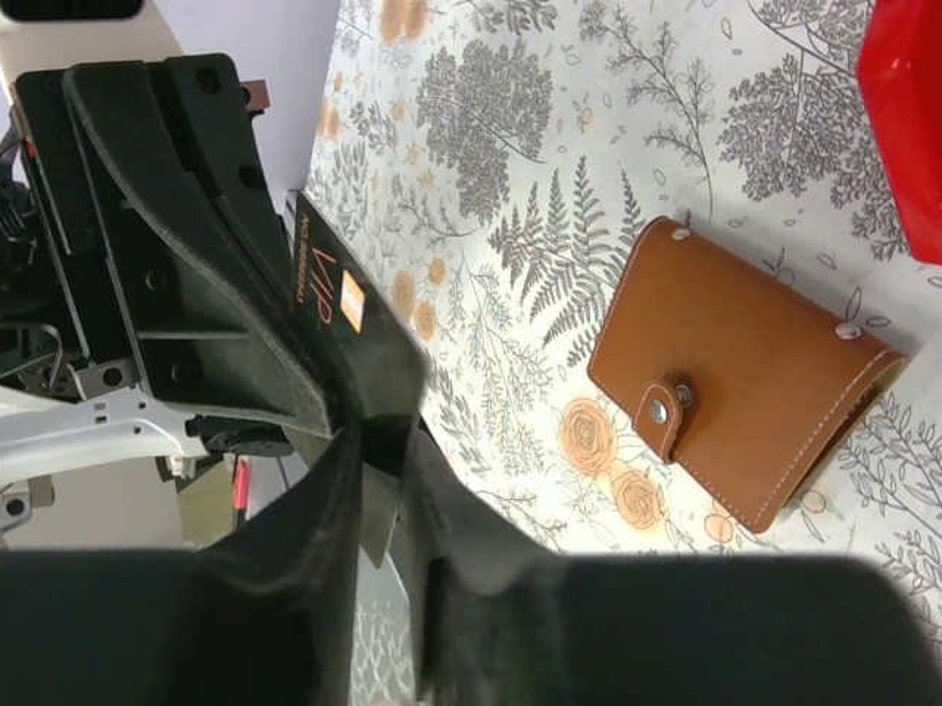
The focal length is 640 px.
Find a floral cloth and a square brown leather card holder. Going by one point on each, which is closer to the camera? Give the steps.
Floral cloth: at (539, 121), depth ≈ 34.3 cm
Square brown leather card holder: at (738, 371), depth ≈ 22.9 cm
Depths: 22.9 < 34.3
Closer: square brown leather card holder
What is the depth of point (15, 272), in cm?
25.7
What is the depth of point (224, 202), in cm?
17.8
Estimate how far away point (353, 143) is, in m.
0.569
